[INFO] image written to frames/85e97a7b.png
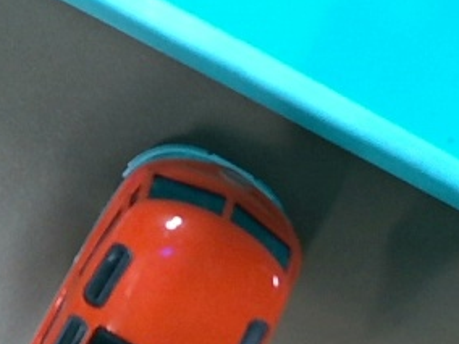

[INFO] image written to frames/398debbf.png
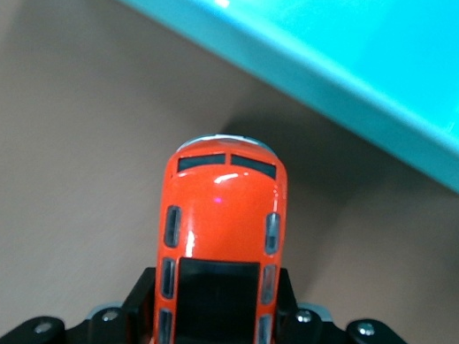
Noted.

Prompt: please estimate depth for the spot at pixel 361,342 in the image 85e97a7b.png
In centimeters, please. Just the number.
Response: 19.5

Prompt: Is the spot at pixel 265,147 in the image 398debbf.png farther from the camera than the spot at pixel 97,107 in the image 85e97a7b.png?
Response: No

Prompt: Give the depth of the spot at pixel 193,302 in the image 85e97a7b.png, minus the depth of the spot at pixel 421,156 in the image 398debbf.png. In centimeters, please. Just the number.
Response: -3.9

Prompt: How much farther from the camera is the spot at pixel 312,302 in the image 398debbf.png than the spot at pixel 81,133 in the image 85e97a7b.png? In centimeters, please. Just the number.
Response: 2.8

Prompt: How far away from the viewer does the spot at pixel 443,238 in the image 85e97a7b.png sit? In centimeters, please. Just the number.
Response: 19.6

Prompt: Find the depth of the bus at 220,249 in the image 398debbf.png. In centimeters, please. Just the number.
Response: 11.8

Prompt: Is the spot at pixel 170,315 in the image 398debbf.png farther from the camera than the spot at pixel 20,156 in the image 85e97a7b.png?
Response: No

